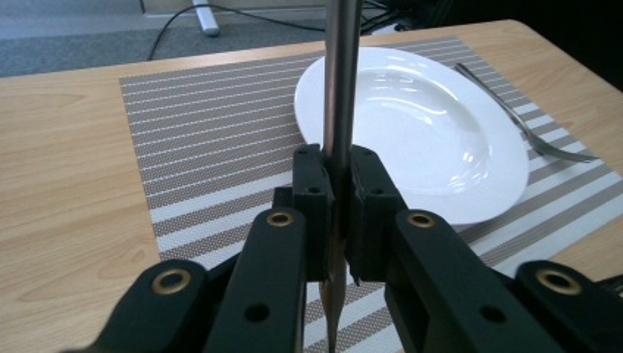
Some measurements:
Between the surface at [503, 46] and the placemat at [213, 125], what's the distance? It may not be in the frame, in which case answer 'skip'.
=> 0.455 m
